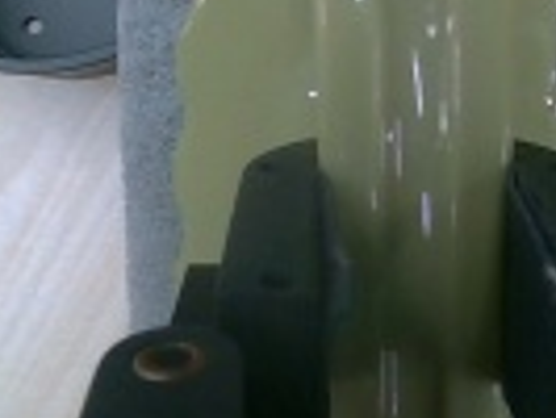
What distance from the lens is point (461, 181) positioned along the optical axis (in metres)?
0.093

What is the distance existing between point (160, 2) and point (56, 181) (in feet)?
0.393

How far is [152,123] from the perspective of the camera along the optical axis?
0.132 m

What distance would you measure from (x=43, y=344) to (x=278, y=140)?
0.146m

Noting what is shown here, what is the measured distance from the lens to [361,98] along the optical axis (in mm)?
93

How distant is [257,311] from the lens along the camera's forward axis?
0.075 metres

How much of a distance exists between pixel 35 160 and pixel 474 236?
164 millimetres

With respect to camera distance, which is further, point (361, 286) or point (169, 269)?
point (169, 269)

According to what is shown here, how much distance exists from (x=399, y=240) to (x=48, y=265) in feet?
0.532

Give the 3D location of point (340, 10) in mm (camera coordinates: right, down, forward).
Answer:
(7, -21, 93)

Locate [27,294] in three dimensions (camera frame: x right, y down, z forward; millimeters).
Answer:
(-64, 22, 239)

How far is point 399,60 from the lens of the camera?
93 millimetres

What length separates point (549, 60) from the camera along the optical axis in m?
0.116

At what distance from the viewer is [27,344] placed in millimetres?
241

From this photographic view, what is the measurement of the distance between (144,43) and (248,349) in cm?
6.5

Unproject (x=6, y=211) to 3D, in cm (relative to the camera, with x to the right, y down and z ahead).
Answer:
(-6.9, 0.0, 23.7)

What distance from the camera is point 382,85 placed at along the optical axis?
9.3cm

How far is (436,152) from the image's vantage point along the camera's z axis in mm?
93

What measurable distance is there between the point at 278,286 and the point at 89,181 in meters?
0.167
